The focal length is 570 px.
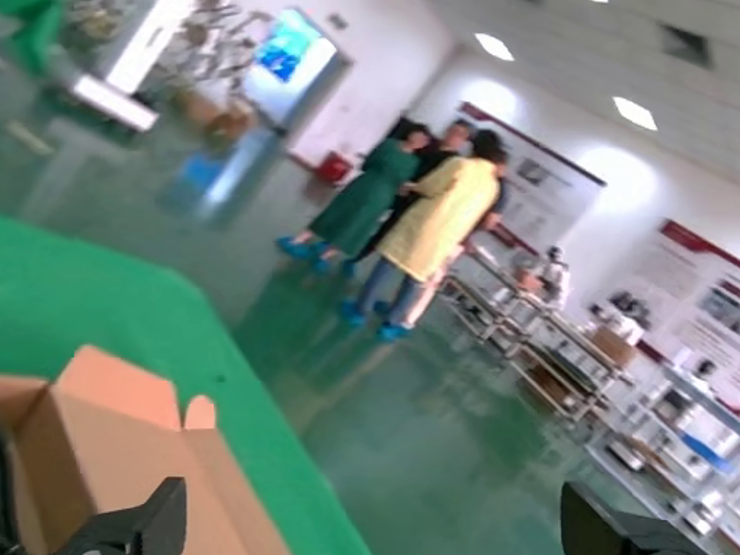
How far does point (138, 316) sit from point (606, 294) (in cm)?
529.3

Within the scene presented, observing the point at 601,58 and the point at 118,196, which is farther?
the point at 601,58

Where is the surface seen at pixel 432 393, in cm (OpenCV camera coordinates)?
(37.4, 69.3, 344.5)

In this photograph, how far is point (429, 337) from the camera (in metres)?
4.433

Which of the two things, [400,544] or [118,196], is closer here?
[400,544]

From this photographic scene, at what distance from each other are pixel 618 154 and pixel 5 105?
5331mm

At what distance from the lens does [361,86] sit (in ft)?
20.708

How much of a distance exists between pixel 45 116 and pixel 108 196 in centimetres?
87.7

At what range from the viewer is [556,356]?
192.71 inches

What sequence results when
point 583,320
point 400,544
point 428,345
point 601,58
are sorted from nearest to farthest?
point 400,544 → point 428,345 → point 601,58 → point 583,320

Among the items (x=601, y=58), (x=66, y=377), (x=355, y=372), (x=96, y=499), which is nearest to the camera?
(x=96, y=499)

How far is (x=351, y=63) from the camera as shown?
6208mm

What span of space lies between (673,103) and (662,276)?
1510 mm

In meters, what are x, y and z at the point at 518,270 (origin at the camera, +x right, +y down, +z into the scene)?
(1.395, -0.063, 5.406)

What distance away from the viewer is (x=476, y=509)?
254.6cm

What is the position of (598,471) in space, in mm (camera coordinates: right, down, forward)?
(1650, 1404, 4160)

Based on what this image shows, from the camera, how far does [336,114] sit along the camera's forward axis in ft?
20.789

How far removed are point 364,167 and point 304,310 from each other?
124.4 cm

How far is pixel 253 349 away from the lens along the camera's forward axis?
2523mm

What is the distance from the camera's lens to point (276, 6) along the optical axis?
5.776 m

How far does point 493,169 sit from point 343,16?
3576 millimetres

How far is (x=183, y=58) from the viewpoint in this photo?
5.152 metres
